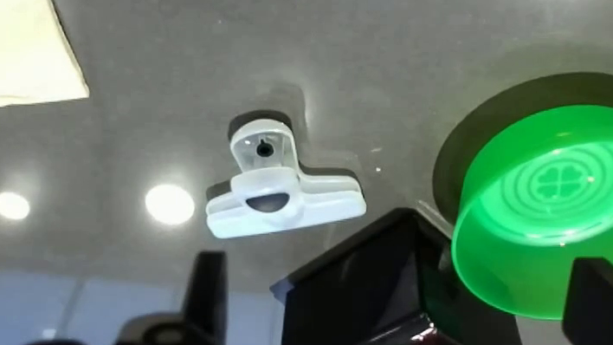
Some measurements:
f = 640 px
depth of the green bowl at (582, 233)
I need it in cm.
34 centimeters from the camera.
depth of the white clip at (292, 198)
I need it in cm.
31 centimeters from the camera.
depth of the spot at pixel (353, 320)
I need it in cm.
34 centimeters from the camera.
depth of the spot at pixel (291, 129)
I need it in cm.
33 centimeters from the camera.
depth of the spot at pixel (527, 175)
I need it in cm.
33 centimeters from the camera.
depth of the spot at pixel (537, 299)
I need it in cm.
34 centimeters from the camera.
